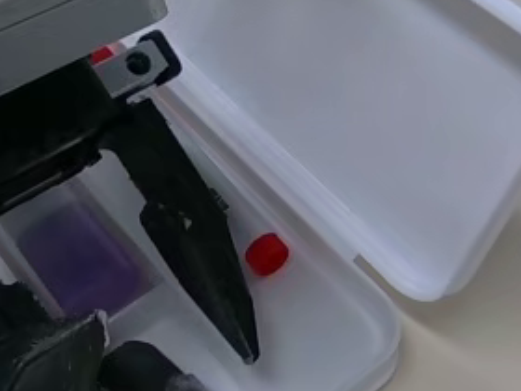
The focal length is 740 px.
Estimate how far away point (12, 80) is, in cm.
13.4
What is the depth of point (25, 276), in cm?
23.9
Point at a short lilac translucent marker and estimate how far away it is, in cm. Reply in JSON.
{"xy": [80, 261], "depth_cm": 24.1}
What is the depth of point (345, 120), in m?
0.233
